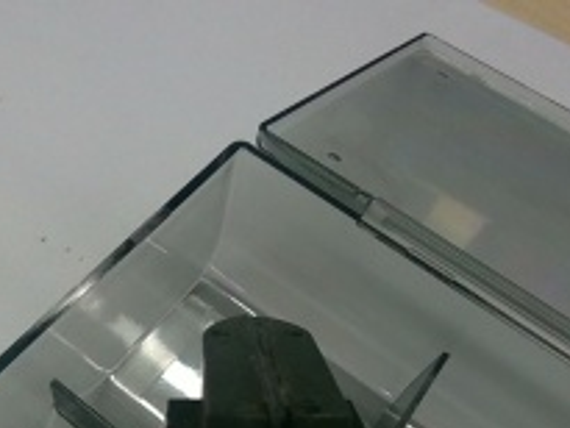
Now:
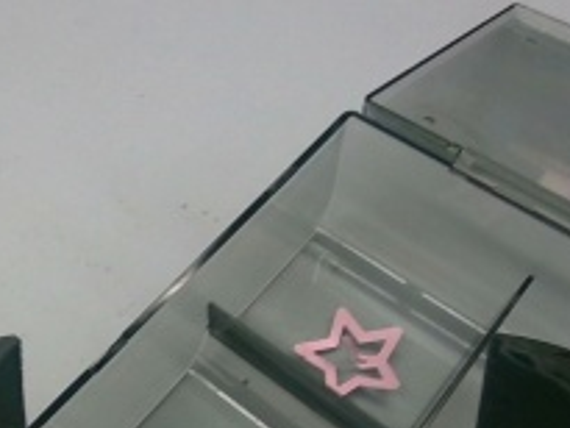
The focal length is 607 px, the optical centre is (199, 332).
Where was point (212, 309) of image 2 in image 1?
[57, 388]
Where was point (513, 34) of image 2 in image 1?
[423, 66]
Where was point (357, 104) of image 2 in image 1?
[251, 132]
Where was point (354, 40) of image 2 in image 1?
[254, 55]
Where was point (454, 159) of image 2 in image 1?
[363, 211]
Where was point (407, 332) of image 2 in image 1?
hidden
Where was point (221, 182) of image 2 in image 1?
[90, 211]
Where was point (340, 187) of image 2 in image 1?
[230, 230]
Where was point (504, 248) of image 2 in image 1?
[414, 310]
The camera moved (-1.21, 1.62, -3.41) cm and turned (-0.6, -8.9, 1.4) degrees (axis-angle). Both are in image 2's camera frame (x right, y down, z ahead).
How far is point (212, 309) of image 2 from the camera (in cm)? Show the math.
Same point in image 1: (57, 388)
Lens distortion: small
Without the rotation = (57, 388) rotated by (0.6, 8.9, -1.4) degrees = (155, 383)
Disparity in y = 383 − 309 = 74 px
Pixels from centre = 383 − 332 = 51 px
Depth = (focal length × move down − pixels from centre × move ahead) / disparity = (607 × 1.62 − 51 × (-3.41)) / 74 = (983.34 − (-173.91)) / 74 = 1157.25 / 74 = 15.6 cm
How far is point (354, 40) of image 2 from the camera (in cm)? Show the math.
Same point in image 1: (254, 55)
Lens distortion: small
Without the rotation = (254, 55) rotated by (0.6, 8.9, -1.4) degrees = (345, 37)
Disparity in x = 345 − 354 = -9 px, too small to triangulate
Depth by eye ≈ 23.9 cm
